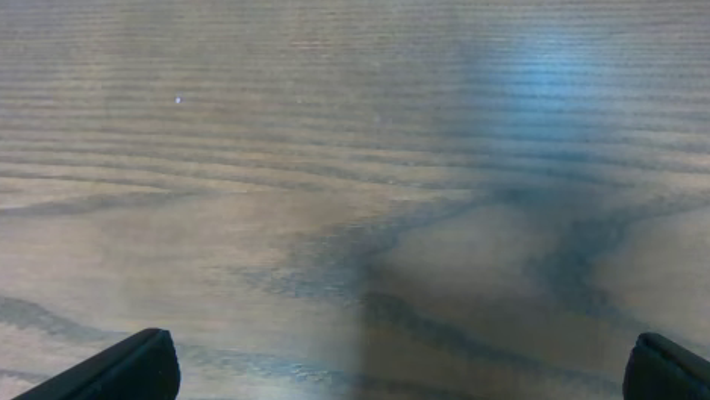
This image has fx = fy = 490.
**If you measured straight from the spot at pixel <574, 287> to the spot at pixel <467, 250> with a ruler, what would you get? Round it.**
4 cm

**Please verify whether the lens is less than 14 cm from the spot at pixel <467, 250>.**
no

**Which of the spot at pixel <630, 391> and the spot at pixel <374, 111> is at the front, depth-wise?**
the spot at pixel <630, 391>

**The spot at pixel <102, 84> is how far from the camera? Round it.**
26 cm

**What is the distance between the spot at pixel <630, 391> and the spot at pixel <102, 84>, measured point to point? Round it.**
27 cm

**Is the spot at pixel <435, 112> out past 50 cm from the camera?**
no

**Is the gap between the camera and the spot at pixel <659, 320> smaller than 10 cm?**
no

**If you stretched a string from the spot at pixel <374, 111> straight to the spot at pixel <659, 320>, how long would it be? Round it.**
15 cm

